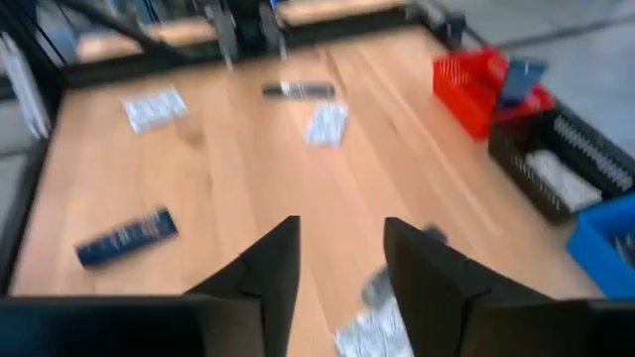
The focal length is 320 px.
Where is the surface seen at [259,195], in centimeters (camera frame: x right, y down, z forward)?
(-7.5, 2.6, 42.9)

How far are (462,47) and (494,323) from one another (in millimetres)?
672

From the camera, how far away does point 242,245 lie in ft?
1.263

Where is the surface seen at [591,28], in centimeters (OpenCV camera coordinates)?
(193.8, -104.0, 224.3)

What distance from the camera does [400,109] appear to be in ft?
1.730

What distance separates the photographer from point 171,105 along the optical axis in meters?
0.547

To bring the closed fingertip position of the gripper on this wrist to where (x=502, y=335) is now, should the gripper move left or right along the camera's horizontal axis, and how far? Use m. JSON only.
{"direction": "right", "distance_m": 0.019}

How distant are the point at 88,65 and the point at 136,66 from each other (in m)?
0.088

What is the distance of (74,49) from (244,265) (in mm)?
812

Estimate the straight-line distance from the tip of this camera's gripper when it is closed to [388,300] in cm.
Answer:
26.7

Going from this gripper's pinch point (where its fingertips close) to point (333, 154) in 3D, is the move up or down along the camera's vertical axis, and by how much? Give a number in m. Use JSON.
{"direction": "up", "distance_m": 0.051}

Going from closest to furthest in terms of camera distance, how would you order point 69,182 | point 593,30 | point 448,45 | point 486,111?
point 69,182
point 486,111
point 448,45
point 593,30

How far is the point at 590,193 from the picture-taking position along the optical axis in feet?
1.332

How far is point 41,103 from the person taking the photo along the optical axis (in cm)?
52.2

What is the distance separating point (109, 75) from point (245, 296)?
26.49 inches

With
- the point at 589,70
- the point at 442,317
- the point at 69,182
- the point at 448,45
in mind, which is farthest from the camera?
the point at 589,70

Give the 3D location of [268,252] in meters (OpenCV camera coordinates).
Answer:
(-0.011, 0.018, 0.076)

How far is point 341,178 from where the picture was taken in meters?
0.444

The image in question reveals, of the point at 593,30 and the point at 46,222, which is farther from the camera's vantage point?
the point at 593,30

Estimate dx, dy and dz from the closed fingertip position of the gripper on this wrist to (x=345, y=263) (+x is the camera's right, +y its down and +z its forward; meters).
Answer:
(0.024, 0.081, 0.260)

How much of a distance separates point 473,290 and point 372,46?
656 mm

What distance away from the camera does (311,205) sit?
41.7cm

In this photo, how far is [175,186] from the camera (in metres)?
0.441

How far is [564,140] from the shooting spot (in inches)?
17.29

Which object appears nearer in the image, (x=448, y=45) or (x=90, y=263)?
(x=90, y=263)

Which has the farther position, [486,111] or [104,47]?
[104,47]

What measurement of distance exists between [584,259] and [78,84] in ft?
2.632
